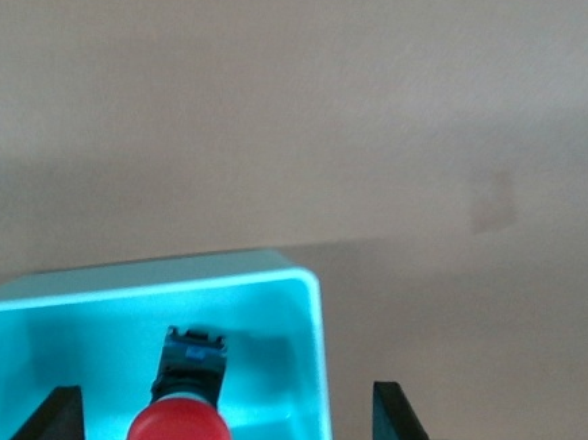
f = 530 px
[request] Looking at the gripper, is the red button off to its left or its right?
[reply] Left
